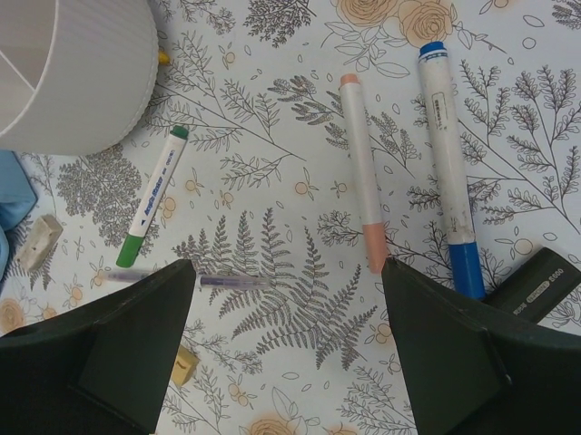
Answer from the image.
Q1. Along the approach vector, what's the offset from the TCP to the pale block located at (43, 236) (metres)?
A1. 0.11

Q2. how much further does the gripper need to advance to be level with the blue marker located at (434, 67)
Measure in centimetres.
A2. 11

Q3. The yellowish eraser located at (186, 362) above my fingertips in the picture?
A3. no

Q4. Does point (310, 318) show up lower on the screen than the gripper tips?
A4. yes

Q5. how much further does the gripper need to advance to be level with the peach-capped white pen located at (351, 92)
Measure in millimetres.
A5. 115

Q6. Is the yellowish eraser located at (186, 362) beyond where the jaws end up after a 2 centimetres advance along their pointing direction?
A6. no

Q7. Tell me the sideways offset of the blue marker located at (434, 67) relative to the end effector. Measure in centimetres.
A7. right: 8

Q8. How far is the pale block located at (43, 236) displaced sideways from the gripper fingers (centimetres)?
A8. left: 22

